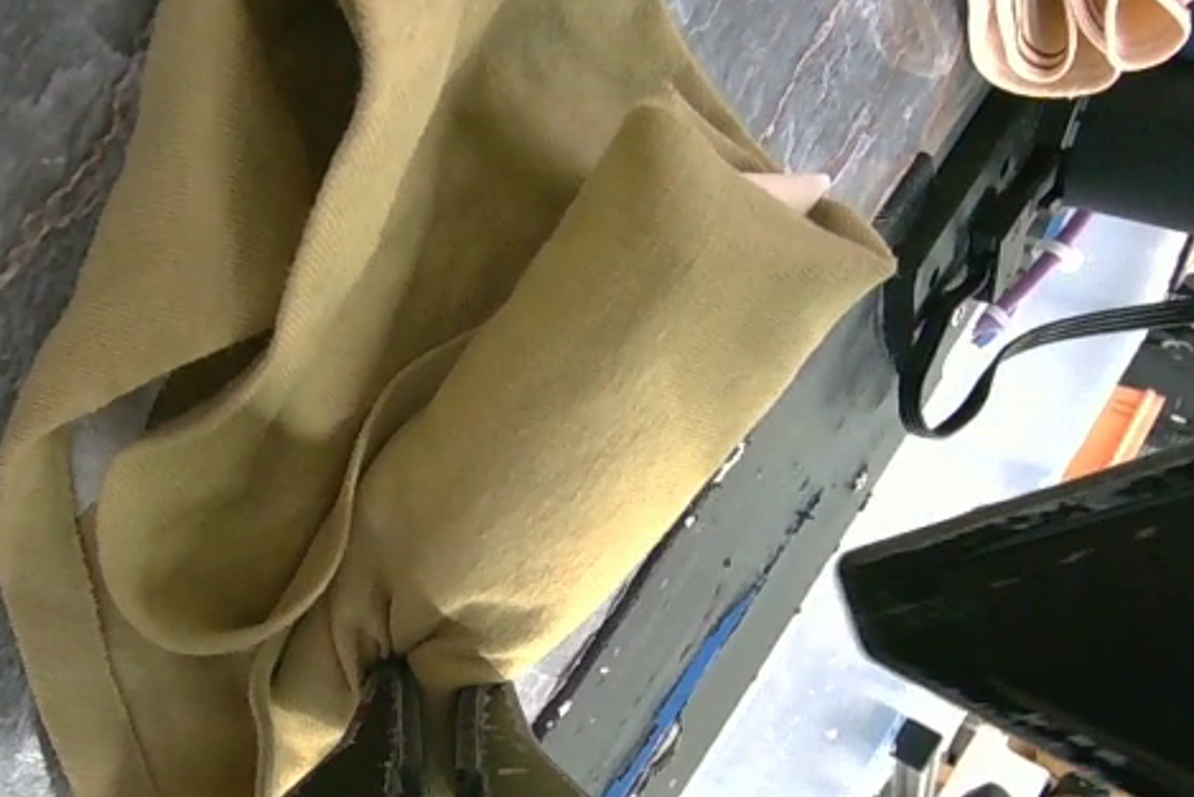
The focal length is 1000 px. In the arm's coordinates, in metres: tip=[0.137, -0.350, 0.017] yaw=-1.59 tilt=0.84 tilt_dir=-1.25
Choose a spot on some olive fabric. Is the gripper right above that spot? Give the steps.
Olive fabric: at (441, 299)
Spot straight below the gripper: (374, 627)
Gap right in the image ≈ 0.012 m
Gap up in the image ≈ 0.051 m
Image right, in the arm's axes = (cos(yaw), sin(yaw)) = (cos(-1.59), sin(-1.59)) = (-0.019, -1.000)
Image up, in the arm's axes = (-sin(yaw), cos(yaw)) = (1.000, -0.019)
Move = gap right * image right + gap up * image up = 0.012 * (-0.019, -1.000) + 0.051 * (1.000, -0.019) = (0.051, -0.013) m
Goal = tip + move = (0.137, -0.350) + (0.051, -0.013) = (0.188, -0.363) m
Distance to move = sqrt(0.051^2 + (-0.013)^2) = 0.053 m
Lined up (within 0.02 m)? 0.053 >= 0.02, so no
